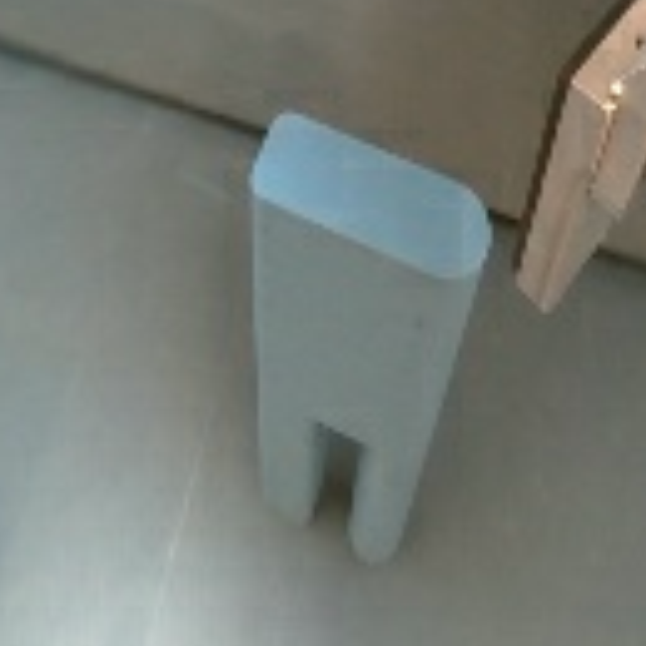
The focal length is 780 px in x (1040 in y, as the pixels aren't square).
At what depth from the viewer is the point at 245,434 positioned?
308 mm

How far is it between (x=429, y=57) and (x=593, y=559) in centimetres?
16.6

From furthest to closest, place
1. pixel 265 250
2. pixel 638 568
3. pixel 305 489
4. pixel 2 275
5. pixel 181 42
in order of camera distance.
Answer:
pixel 181 42 → pixel 2 275 → pixel 638 568 → pixel 305 489 → pixel 265 250

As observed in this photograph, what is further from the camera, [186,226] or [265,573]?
[186,226]

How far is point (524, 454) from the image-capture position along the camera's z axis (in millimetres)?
310

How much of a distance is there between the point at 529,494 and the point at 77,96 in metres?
0.245

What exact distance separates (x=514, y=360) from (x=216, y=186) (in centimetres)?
14.3

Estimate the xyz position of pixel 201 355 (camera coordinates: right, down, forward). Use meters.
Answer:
(-0.049, 0.009, 0.319)

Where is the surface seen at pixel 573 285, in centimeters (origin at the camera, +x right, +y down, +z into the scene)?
(11.0, -1.3, 33.9)

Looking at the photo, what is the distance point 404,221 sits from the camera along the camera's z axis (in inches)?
6.51

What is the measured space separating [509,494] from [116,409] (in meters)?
0.154

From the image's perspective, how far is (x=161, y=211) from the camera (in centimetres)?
34.5

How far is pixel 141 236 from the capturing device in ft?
1.114

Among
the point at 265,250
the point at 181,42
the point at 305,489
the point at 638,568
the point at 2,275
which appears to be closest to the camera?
the point at 265,250

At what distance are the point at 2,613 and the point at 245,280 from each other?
13.1 cm

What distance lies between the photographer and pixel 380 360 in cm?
19.3

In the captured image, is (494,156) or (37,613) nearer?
(37,613)

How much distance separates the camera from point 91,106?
0.364 metres

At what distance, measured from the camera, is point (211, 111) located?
1.176 ft

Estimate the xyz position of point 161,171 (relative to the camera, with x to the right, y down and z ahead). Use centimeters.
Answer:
(-7.4, -5.2, 35.2)

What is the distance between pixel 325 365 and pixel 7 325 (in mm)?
174

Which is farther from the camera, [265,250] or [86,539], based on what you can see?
[86,539]

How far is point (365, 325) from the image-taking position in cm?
18.5
